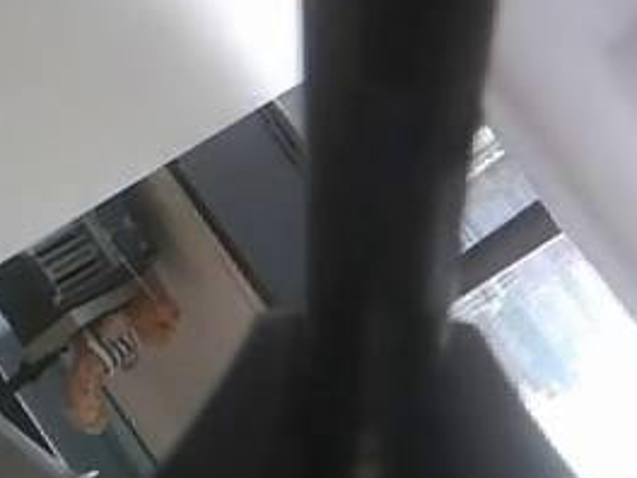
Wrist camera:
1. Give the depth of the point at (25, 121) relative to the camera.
28.0 centimeters
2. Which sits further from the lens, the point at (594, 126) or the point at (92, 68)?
the point at (594, 126)
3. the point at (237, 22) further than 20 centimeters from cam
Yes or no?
yes
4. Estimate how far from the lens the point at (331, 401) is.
9.5 centimeters
